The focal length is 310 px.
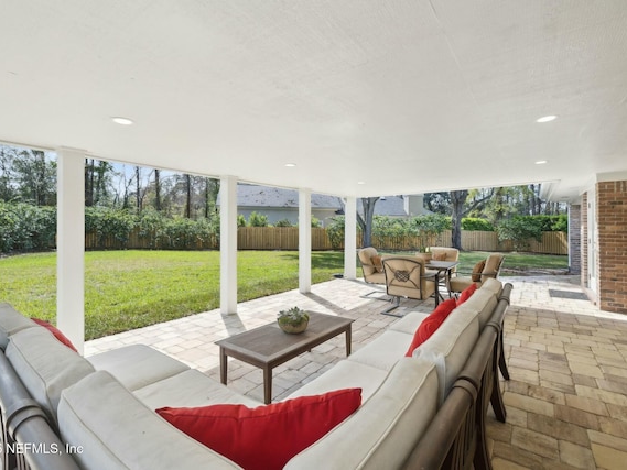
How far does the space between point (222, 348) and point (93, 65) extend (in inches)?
82.8

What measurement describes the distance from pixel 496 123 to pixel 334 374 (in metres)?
2.38

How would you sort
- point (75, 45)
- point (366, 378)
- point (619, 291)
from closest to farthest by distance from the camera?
point (75, 45) → point (366, 378) → point (619, 291)

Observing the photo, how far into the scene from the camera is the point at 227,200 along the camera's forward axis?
511cm

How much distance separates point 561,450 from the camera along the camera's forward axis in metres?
2.03

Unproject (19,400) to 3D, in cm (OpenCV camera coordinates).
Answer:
(-98, 55, 104)

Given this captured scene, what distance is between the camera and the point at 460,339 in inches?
60.0

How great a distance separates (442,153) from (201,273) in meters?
7.63

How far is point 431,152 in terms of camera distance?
360 centimetres

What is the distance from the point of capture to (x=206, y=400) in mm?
1746

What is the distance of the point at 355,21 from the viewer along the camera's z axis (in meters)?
1.31

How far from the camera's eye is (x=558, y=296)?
6331mm

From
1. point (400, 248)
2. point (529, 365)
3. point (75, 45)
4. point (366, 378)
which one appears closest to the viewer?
point (75, 45)

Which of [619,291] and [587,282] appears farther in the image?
[587,282]

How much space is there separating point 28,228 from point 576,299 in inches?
523

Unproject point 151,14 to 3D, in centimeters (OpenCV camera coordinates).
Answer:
(-65, -88, 125)

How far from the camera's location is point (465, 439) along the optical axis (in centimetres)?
125

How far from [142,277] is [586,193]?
426 inches

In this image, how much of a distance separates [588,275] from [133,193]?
1788cm

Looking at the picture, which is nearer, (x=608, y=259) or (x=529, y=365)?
(x=529, y=365)

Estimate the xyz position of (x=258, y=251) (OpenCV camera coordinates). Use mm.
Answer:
(-2578, 772, 14572)

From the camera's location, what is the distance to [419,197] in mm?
22603

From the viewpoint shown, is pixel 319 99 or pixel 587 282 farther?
pixel 587 282
